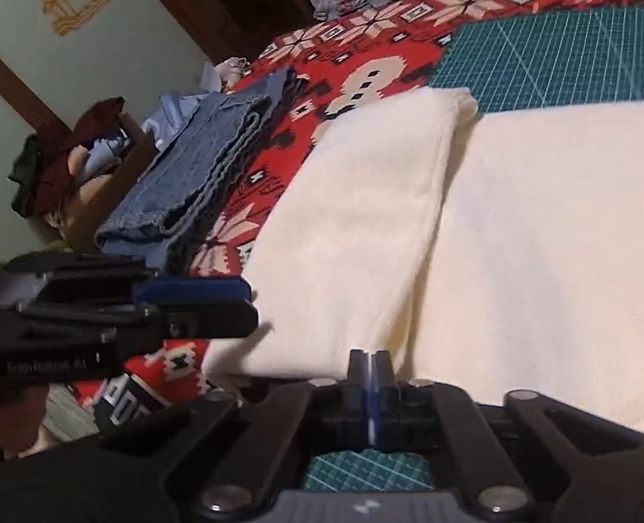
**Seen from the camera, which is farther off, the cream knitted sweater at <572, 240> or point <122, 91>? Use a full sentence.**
For the cream knitted sweater at <572, 240> versus point <122, 91>, the deeper object is point <122, 91>.

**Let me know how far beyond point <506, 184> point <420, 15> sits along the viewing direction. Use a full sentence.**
Seen from the camera, point <420, 15> lies further off than point <506, 184> by about 8 inches.

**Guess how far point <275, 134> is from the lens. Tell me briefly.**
Point <275, 134> lies at roughly 18 inches from the camera.

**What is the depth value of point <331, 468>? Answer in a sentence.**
The distance from the camera to point <331, 468> comes out to 8 inches.

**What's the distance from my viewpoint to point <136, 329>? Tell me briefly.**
The camera sees point <136, 329> at a depth of 7 inches.

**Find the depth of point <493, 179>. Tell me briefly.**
The range from the camera to point <493, 179> is 10 inches.

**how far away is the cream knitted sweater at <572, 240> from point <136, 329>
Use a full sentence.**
A straight line from point <136, 329> to the cream knitted sweater at <572, 240> would be 8 inches long.

